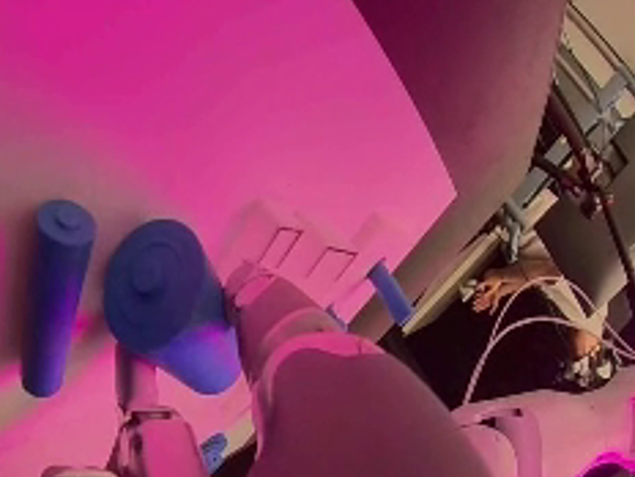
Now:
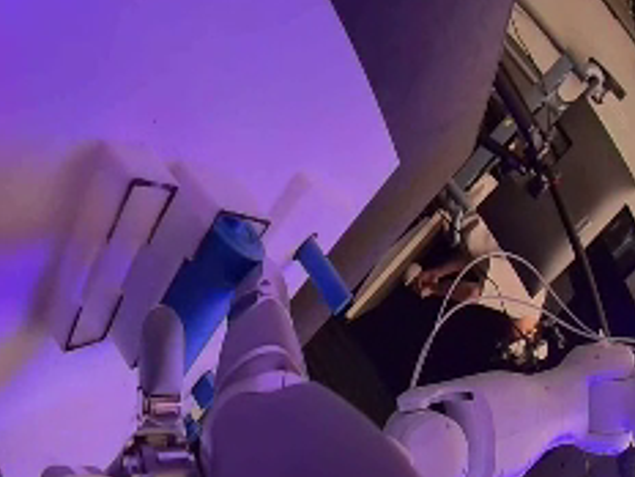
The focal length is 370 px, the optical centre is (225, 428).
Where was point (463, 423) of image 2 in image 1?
[513, 438]
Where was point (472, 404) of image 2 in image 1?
[521, 420]
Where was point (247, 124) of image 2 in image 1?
[344, 183]
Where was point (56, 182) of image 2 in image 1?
[226, 223]
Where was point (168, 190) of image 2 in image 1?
[297, 234]
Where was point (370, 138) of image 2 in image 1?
[431, 180]
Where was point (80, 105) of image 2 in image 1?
[250, 176]
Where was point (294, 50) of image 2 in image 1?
[379, 130]
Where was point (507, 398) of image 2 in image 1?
[554, 416]
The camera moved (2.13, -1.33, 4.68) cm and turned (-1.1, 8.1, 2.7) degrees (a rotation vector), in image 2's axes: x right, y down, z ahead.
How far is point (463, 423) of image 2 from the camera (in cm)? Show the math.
Same point in image 1: (513, 438)
Lens distortion: too large to triangulate
Depth ≈ 34.3 cm
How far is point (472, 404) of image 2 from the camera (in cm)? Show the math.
Same point in image 1: (521, 420)
Lens distortion: too large to triangulate
Depth ≈ 34.5 cm
